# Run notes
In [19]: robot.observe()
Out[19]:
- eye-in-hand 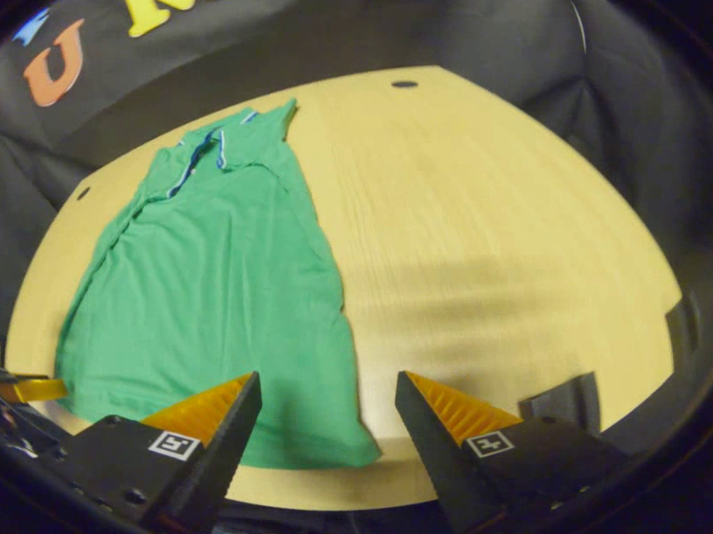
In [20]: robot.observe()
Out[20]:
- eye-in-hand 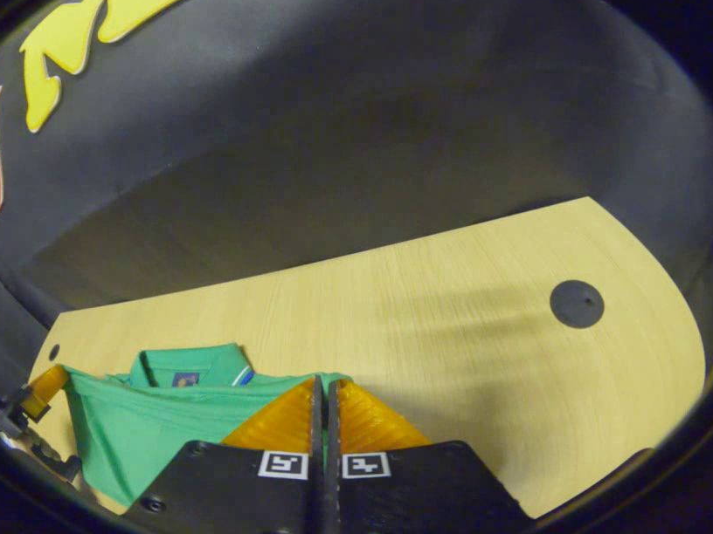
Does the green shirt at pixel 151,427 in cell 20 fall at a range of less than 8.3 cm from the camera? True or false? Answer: False.
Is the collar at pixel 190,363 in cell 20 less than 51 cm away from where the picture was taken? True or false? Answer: True.
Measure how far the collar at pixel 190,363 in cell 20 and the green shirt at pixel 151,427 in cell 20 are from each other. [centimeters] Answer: 9
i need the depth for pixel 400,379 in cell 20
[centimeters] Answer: 19
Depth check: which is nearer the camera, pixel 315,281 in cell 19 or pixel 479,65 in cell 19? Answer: pixel 315,281 in cell 19
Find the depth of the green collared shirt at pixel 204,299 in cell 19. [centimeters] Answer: 20
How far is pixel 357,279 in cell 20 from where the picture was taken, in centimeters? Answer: 29
